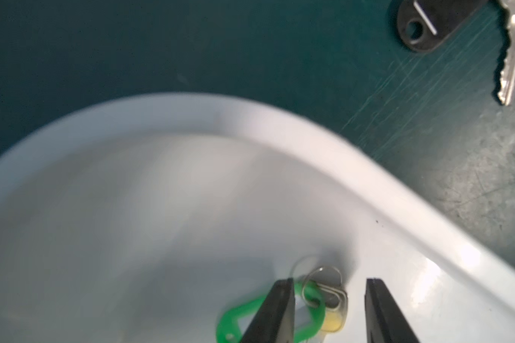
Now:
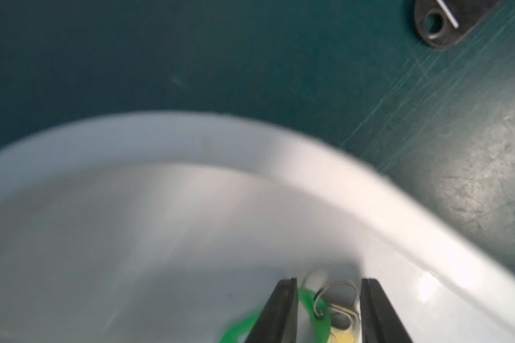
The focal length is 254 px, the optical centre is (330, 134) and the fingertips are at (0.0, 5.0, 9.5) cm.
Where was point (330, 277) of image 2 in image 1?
[321, 261]
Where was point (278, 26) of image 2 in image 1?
[275, 31]
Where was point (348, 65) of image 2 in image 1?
[338, 67]
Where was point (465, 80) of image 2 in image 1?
[443, 81]
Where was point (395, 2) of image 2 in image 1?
[381, 10]
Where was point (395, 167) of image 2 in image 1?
[381, 159]
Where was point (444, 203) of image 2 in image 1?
[426, 193]
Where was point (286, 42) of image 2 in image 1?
[282, 45]
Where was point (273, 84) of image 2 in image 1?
[270, 82]
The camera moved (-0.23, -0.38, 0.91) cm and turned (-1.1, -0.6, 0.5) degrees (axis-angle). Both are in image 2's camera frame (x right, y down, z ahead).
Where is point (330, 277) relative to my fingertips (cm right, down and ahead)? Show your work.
Same point in image 1: (321, 261)
Lens distortion: small
Without the rotation = (321, 261) rotated by (1.1, 0.6, -0.5) degrees = (325, 255)
Parallax in y = 255 − 277 = -22 px
Pixels from centre = 255 − 134 = 121 px
Depth = (focal length × move down − pixels from centre × move ahead) ÷ parallax = (254 × (-0.38) − 121 × 0.91) ÷ (-22) = (-96.52 − 110.11) ÷ (-22) = -206.63 ÷ (-22) = 9.4 cm
Right of the camera ≈ 0.0 cm
Down from the camera ≈ 4.9 cm
Offset = (right, down, depth) − fingertips = (0.0, 4.9, 9.4) − (0.0, 5.0, 9.5) = (0.0, -0.1, -0.1) cm
Between the fingers? yes
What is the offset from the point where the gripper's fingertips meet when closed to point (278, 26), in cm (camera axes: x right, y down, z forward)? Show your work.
Same point in image 1: (275, 31)
Lens distortion: small
Without the rotation = (275, 31) rotated by (1.1, 0.6, -0.5) degrees = (276, 26)
Parallax in x = 276 − 278 = -2 px, too small to triangulate
Estimated depth ≈ 8.8 cm
Right of the camera ≈ -1.8 cm
Down from the camera ≈ -3.5 cm
Offset = (right, down, depth) − fingertips = (-1.8, -3.5, 8.8) − (0.0, 5.0, 9.5) = (-1.8, -8.5, -0.7) cm
Between the fingers? no
